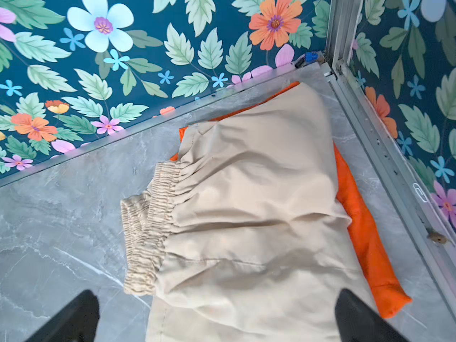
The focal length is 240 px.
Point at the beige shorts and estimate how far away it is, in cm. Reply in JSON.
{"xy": [256, 217], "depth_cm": 30.7}
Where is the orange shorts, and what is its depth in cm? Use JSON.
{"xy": [363, 232], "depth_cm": 28.1}
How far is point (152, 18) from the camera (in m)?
0.354
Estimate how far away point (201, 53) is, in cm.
41.6
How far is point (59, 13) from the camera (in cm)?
32.7
